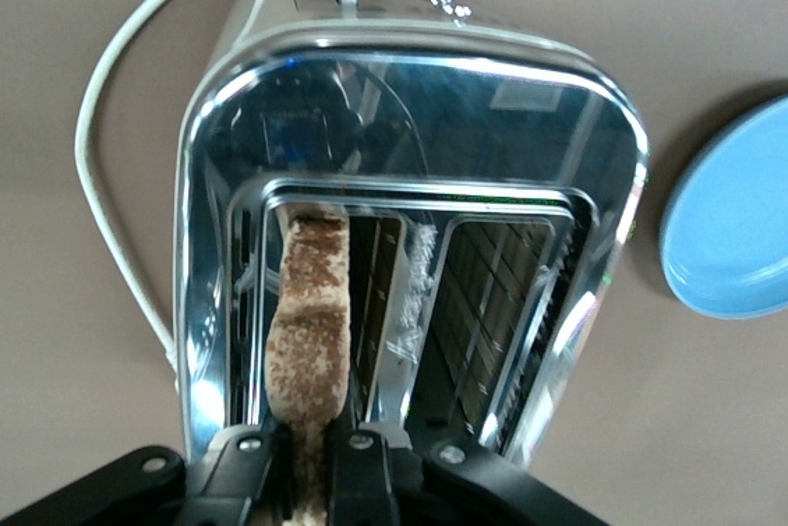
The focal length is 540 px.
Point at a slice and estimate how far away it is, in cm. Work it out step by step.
Position in the image: (310, 322)
Edges: (264, 364), (349, 368)
Size in pixels = √((349 − 264)² + (368 − 364)²) = 85 px
Real size ≈ 2.2 cm
Depth = focal length × real size / size in pixels = 540 × 2.2 / 85 = 14.0 cm
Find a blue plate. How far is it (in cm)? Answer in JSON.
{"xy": [739, 235], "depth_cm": 42.9}
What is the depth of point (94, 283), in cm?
37.1
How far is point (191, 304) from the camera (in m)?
0.173
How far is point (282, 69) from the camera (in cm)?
14.4
